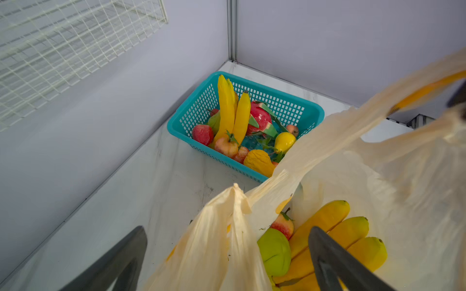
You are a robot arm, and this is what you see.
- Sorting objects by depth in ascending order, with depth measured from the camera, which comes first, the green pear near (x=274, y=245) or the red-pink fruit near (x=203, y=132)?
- the green pear
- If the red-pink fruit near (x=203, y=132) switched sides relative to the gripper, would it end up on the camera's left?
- no
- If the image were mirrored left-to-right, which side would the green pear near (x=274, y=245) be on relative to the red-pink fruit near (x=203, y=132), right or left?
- left
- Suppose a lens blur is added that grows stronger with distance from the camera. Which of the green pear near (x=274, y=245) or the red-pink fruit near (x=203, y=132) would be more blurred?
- the red-pink fruit
